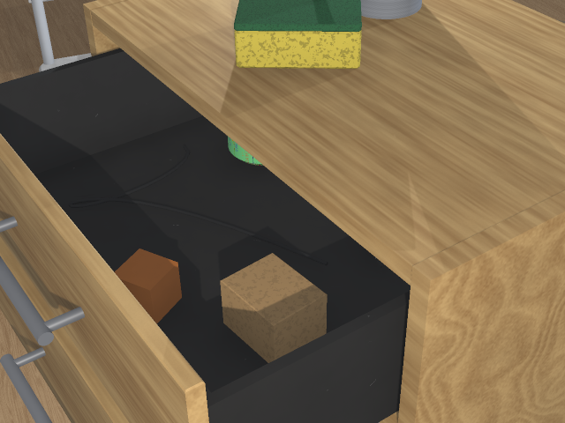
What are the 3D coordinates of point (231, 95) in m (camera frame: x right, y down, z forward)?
(-0.039, -0.089, 0.668)

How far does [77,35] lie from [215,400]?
321.5cm

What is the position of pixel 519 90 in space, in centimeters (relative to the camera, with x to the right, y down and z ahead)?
(18.0, -9.2, 66.7)

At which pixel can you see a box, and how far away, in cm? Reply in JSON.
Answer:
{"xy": [273, 307], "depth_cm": 61.4}

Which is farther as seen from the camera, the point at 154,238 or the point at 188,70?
the point at 154,238

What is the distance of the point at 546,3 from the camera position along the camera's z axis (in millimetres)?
3661

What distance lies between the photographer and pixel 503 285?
1.788 ft

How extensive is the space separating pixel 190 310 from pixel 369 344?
0.618 feet

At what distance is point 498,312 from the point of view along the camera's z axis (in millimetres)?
558

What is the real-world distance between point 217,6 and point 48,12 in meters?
3.086

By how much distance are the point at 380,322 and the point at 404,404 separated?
7.3cm

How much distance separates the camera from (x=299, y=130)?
24.62 inches

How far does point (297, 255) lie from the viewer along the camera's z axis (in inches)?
28.70

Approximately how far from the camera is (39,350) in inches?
29.65

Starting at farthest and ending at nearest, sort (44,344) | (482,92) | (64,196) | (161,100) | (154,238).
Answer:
(161,100) → (64,196) → (154,238) → (482,92) → (44,344)

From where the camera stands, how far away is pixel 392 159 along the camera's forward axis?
1.949 feet

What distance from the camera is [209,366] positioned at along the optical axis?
2.069ft

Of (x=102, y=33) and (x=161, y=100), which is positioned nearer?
(x=102, y=33)
